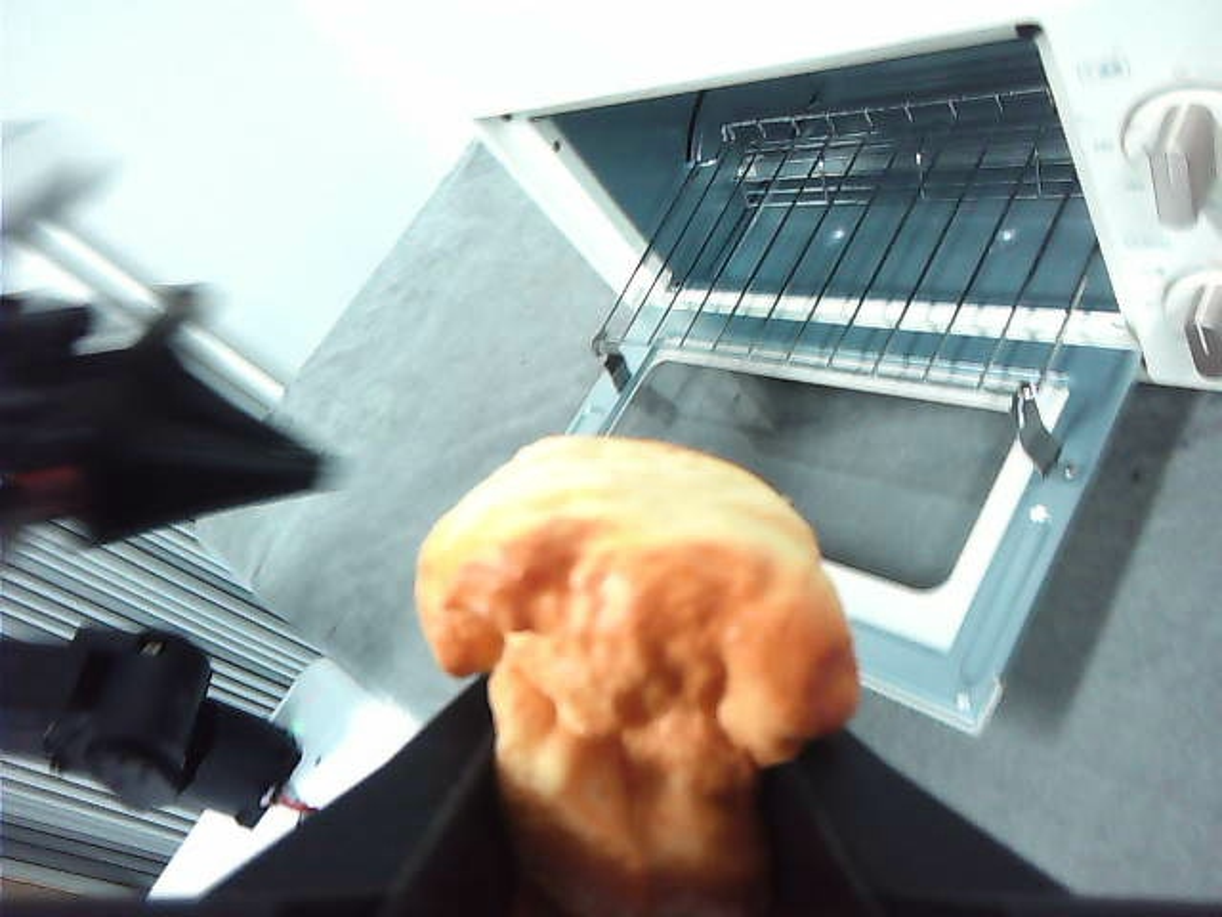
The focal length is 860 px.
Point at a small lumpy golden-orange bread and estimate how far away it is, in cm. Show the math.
Position in the image: (638, 631)
Endpoints: (495, 741), (835, 593)
Size in the image = √((835 − 495)² + (741 − 593)²) = 371 px
True size ≈ 3.7 cm
Distance from the camera = focal length × true size ÷ size in the image = 860 × 3.7 ÷ 371 = 8.6 cm
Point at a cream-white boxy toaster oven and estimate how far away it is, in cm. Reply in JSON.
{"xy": [764, 50], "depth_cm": 30.3}
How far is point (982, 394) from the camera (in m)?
0.400
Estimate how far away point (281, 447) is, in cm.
27.6
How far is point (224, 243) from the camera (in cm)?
147.9
